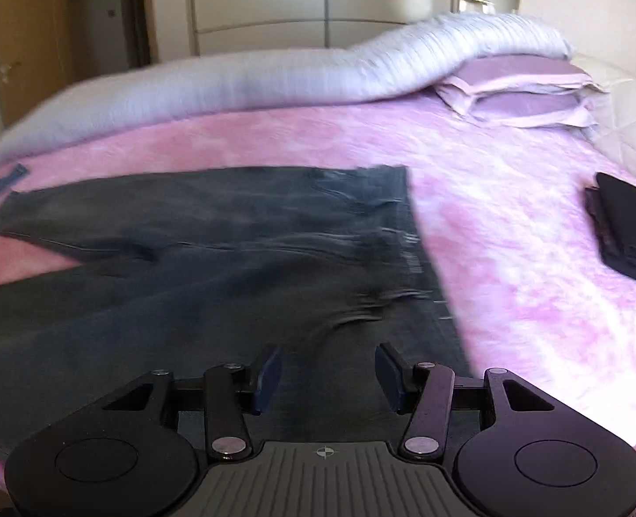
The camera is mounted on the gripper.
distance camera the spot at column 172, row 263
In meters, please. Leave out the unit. 0.297
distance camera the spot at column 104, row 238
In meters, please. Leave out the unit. 0.335
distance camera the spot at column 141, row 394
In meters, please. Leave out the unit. 0.072
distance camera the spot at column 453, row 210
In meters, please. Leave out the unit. 0.407
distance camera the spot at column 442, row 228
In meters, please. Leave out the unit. 0.375
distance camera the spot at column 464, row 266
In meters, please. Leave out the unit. 0.325
